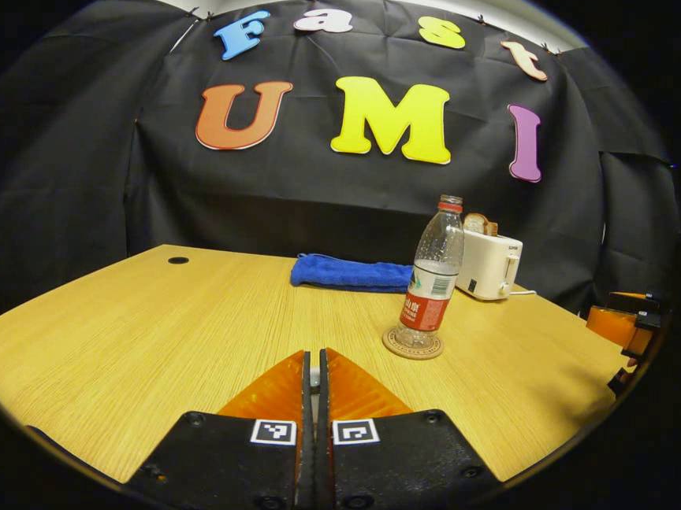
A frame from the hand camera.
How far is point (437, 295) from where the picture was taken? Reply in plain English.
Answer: 26.9cm from the camera.
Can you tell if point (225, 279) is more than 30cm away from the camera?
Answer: Yes
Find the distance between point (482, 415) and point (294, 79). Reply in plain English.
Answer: Best guess: 94.4cm.
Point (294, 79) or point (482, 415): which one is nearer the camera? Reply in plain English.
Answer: Point (482, 415), by the look of it.
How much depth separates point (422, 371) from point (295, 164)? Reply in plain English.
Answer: That's about 36.9cm.
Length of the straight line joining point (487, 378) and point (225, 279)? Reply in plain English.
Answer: Looks like 47.6cm.
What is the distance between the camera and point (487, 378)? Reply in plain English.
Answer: The camera is 22.9cm from point (487, 378).
